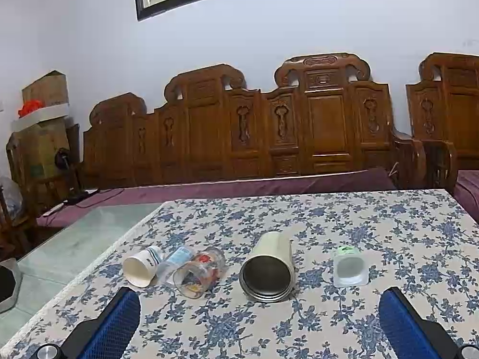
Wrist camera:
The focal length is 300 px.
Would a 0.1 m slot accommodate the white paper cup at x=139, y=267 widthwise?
Yes
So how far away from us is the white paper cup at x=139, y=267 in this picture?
0.561 m
